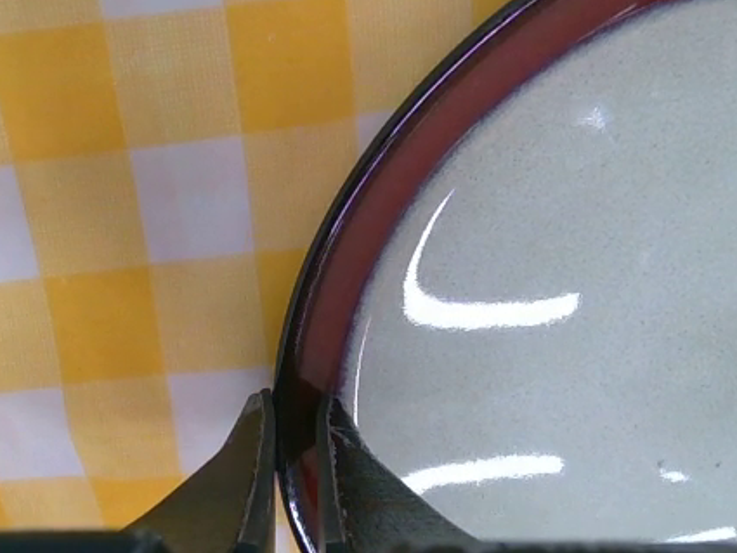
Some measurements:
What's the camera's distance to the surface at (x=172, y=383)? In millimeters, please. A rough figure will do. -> 158mm
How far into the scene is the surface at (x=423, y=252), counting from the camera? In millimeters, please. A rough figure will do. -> 131mm
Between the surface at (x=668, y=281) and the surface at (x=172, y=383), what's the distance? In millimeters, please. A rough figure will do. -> 113mm
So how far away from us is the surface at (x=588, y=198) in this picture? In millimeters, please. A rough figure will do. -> 133mm
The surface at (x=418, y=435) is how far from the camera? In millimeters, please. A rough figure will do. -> 145mm
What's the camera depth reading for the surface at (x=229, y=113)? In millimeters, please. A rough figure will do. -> 143mm
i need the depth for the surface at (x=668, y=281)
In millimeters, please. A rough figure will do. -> 141mm
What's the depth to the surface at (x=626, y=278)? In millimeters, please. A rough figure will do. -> 140mm
